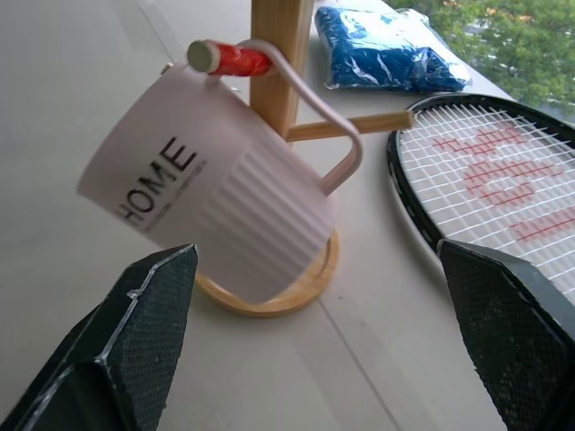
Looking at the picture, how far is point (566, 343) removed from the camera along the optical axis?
0.189ft

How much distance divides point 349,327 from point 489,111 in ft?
0.974

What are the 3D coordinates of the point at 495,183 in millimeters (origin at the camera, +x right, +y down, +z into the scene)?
(193, -29, 319)

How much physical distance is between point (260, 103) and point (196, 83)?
0.032 metres

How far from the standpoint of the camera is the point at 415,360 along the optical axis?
0.231m

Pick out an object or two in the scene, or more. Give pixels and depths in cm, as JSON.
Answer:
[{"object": "mug", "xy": [216, 206], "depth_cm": 15.0}]

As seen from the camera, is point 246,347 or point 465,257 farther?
point 246,347

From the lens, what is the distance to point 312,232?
17.2 cm

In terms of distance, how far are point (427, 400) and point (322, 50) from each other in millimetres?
418

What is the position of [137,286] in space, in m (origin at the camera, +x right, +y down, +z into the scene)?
(-0.028, 0.014, 0.069)

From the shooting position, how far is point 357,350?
0.763 ft

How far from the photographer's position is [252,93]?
163mm

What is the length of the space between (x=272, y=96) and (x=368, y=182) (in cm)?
18.1

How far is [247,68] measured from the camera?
0.135m

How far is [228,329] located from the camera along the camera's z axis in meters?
0.233

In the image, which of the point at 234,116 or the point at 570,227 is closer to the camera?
the point at 234,116

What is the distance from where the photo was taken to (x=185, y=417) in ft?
0.664

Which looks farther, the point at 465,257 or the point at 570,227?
the point at 570,227
